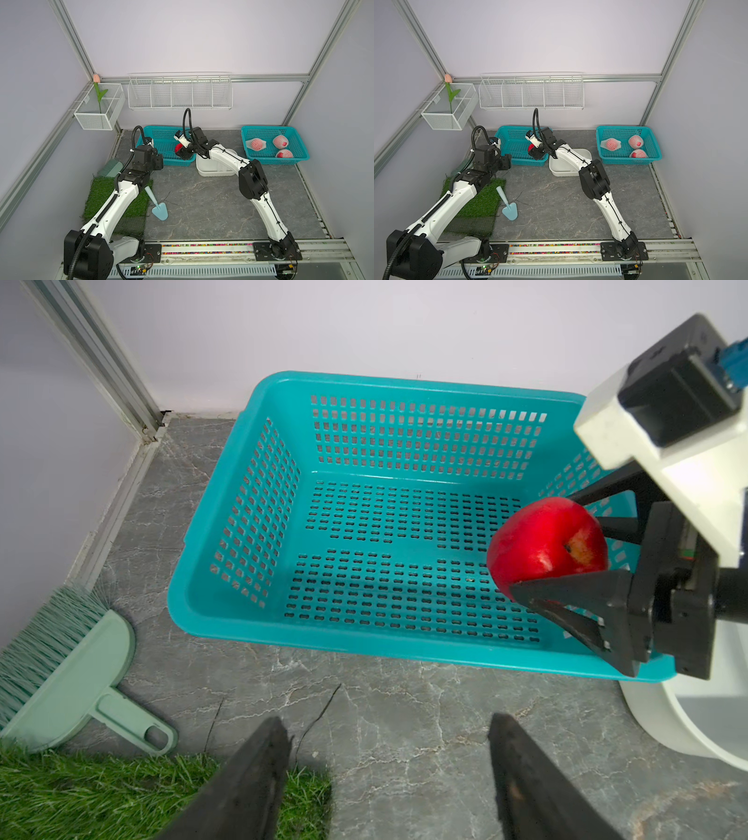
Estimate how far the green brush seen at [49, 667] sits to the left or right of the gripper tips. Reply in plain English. Roughly 29.9 centimetres to the left.
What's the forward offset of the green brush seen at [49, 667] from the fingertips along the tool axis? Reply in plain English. The green brush seen at [49, 667] is 14.8 centimetres ahead.
